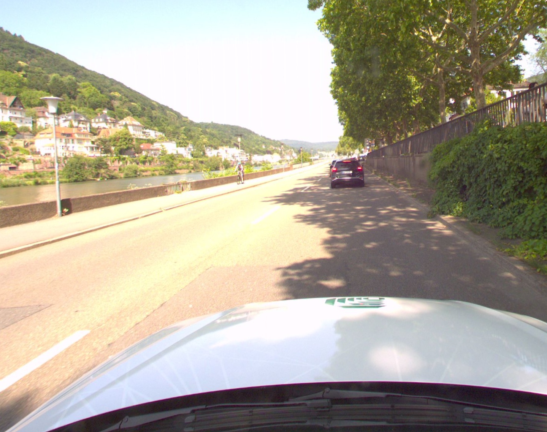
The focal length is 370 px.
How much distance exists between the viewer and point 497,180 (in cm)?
637

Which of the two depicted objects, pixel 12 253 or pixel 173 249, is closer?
pixel 173 249

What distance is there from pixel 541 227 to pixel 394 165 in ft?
72.5

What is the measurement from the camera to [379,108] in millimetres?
28850

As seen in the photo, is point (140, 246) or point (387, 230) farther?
point (140, 246)

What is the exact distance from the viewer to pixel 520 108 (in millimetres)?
6252

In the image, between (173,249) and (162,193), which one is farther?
(162,193)

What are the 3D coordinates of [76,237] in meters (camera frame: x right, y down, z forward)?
(-4.73, 0.42, 10.63)

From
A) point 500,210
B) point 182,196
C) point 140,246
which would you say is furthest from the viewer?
point 182,196

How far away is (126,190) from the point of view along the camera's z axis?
18.6 metres

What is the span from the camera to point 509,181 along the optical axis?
600 cm

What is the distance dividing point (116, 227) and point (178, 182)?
36.7 ft

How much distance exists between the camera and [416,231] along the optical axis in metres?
7.20

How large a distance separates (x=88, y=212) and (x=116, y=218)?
276 centimetres

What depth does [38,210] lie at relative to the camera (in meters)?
13.6

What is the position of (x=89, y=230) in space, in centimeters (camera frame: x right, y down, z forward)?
(-468, 27, 1116)

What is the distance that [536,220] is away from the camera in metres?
5.28

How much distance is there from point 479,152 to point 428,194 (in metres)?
5.42

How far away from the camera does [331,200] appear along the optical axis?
13.9 metres

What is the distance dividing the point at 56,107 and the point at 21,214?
142 inches

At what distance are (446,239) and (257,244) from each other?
3.48 m

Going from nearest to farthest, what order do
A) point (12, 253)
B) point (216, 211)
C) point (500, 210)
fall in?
1. point (500, 210)
2. point (12, 253)
3. point (216, 211)

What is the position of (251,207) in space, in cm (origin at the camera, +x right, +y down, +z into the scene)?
(-66, -34, 1354)
